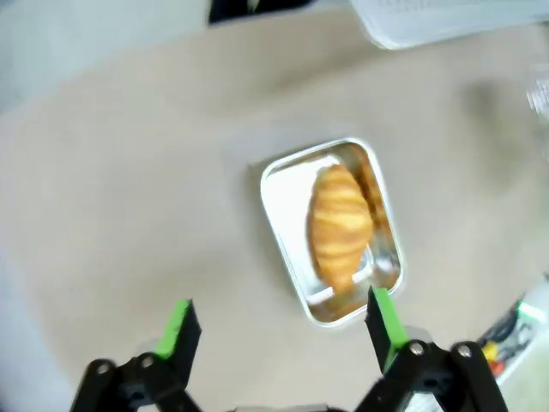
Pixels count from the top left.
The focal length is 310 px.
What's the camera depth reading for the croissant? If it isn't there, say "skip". 12.7 inches
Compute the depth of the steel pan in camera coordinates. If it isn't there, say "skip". 13.7 inches
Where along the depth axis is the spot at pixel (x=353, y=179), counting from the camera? 13.3 inches
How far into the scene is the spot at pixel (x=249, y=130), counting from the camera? 13.0 inches
